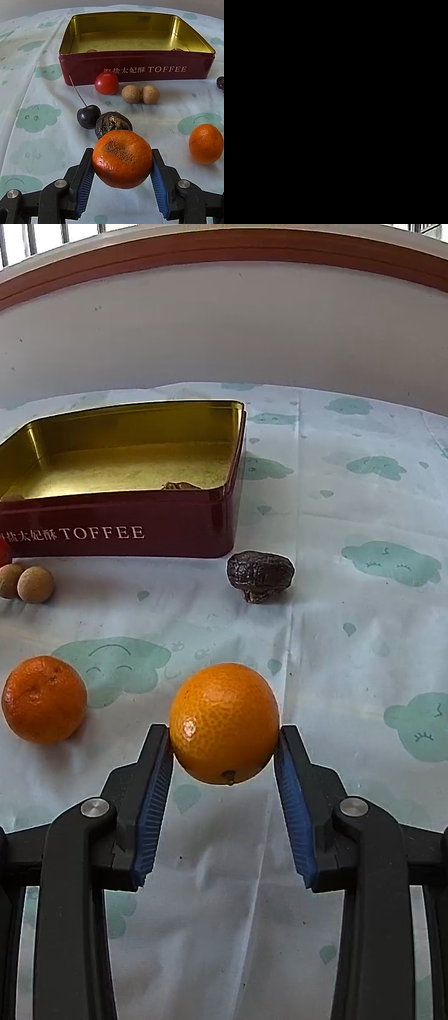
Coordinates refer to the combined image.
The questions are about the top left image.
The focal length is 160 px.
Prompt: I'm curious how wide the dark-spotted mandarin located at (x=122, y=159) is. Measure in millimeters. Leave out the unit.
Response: 39

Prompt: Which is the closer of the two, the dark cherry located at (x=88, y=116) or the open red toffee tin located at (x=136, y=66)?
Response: dark cherry

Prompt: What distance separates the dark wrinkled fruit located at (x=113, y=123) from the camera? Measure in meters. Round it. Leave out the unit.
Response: 0.16

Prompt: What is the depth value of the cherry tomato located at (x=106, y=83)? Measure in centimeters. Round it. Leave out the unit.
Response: 20

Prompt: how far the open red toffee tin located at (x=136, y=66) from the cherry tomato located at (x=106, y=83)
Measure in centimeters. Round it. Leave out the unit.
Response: 5

